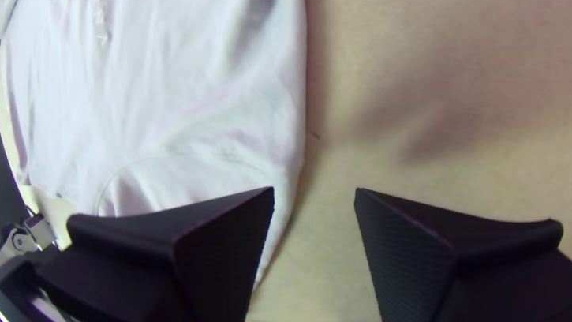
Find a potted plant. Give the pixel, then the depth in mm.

I can't see the potted plant here.

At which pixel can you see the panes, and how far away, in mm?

I can't tell, because I don't see any panes.

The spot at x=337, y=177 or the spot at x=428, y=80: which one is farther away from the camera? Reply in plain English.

My answer is the spot at x=337, y=177.

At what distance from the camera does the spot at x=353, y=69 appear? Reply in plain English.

The camera is 108 millimetres from the spot at x=353, y=69.

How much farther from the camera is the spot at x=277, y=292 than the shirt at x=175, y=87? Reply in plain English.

It's 51 millimetres deeper.

